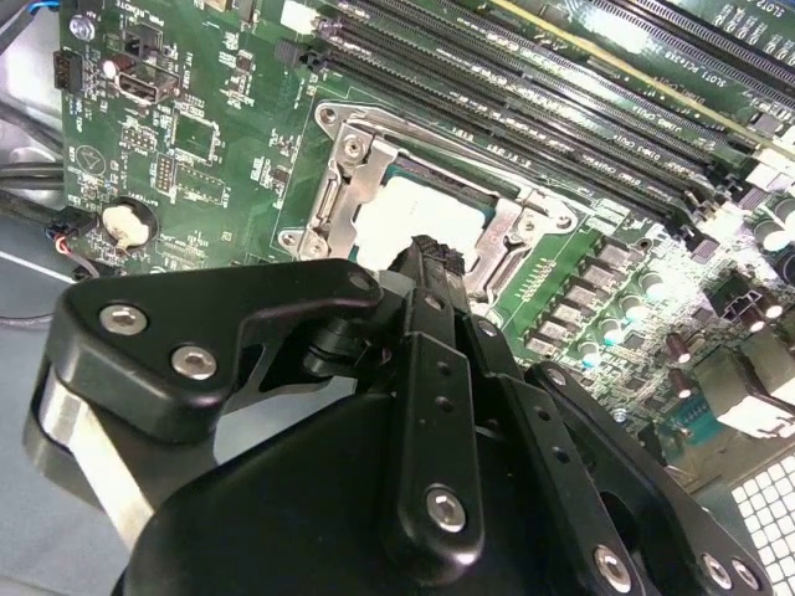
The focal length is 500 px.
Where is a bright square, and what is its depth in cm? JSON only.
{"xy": [416, 220], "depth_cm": 18.3}
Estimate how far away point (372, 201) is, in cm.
18.3
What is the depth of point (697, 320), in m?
0.202
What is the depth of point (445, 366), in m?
0.093
